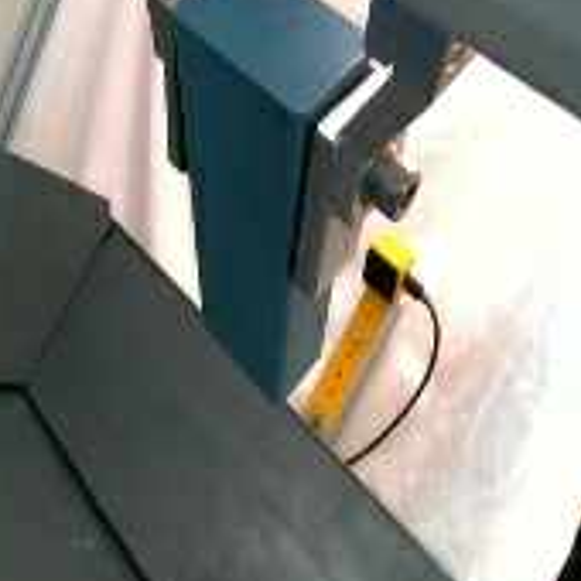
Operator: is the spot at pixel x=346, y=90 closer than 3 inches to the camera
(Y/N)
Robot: N
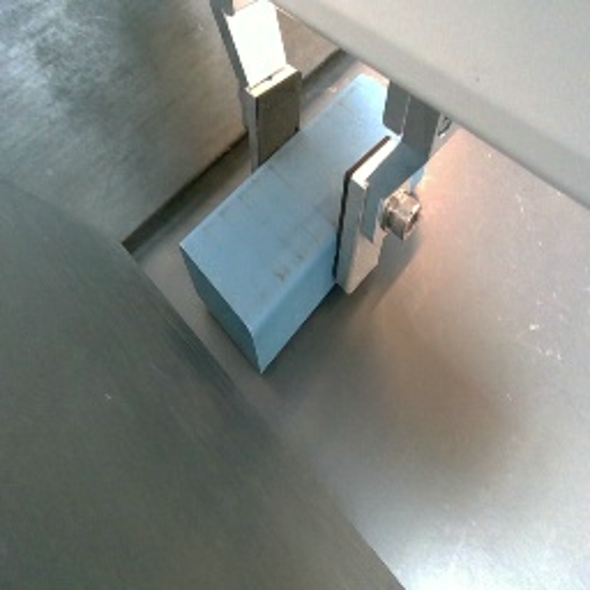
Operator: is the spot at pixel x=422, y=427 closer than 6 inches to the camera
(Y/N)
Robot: Y
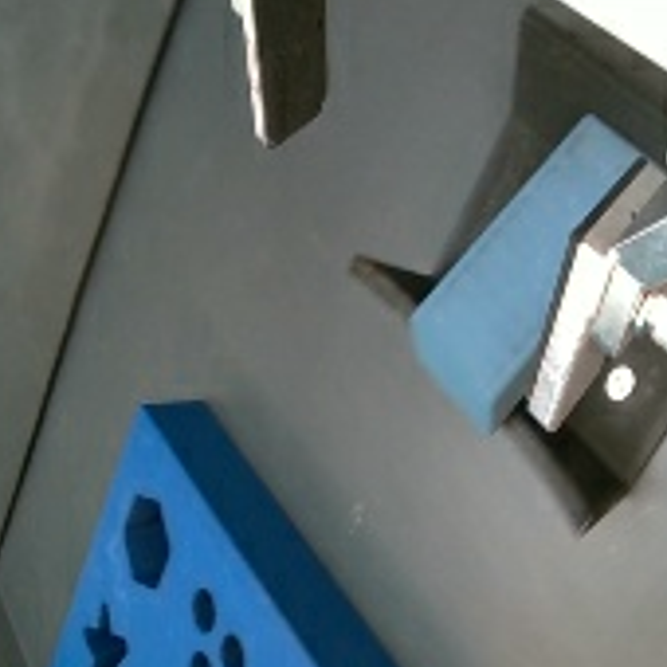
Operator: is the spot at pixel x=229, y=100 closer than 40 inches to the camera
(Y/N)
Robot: Y
